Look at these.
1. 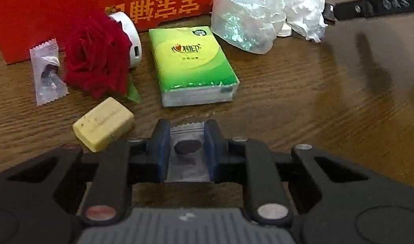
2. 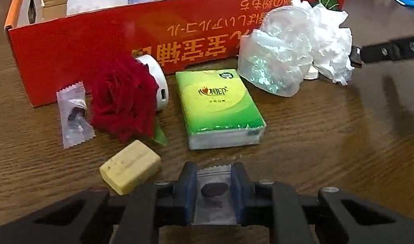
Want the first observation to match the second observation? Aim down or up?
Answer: up
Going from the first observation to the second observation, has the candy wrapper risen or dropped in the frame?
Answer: dropped
